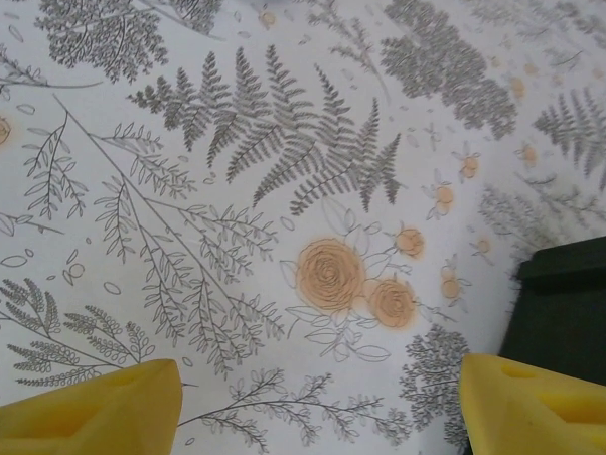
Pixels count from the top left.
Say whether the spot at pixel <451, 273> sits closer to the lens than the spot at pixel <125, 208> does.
no
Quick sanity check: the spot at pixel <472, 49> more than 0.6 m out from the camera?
no
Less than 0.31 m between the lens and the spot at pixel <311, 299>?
yes
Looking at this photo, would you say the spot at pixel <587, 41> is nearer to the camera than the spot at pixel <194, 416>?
no
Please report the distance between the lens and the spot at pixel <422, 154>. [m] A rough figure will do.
about 0.26 m
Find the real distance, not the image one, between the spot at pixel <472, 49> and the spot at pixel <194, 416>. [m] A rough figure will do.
about 0.31 m
